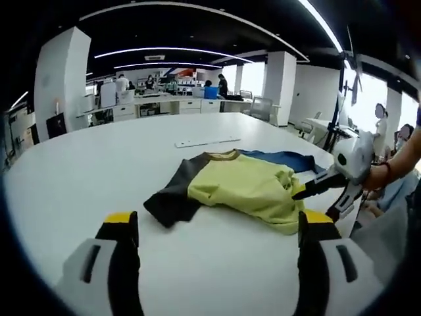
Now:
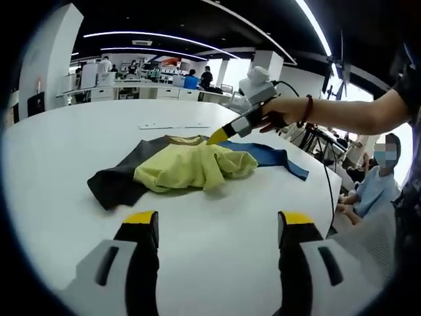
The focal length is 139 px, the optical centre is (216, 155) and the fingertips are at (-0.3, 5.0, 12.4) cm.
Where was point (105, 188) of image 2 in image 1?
[163, 209]
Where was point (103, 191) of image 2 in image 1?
[161, 212]
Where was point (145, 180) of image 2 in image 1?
[199, 196]
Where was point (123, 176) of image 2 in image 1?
[177, 195]
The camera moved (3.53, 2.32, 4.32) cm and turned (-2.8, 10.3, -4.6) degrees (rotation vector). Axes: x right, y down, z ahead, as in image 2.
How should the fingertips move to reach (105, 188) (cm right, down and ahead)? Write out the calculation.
In image 1: (163, 209)
Lens distortion: too large to triangulate
Estimated depth ≈ 16.6 cm
Right of the camera ≈ -17.9 cm
Down from the camera ≈ 5.4 cm
Offset = (right, down, depth) − fingertips = (-17.9, 5.4, 16.6) − (-0.3, 5.0, 12.4) = (-17.6, 0.4, 4.2) cm
Between the fingers? no
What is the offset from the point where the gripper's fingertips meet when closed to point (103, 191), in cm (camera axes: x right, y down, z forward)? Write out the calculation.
In image 1: (161, 212)
Lens distortion: too large to triangulate
Estimated depth ≈ 16.0 cm
Right of the camera ≈ -17.9 cm
Down from the camera ≈ 5.8 cm
Offset = (right, down, depth) − fingertips = (-17.9, 5.8, 16.0) − (-0.3, 5.0, 12.4) = (-17.6, 0.8, 3.6) cm
Between the fingers? no
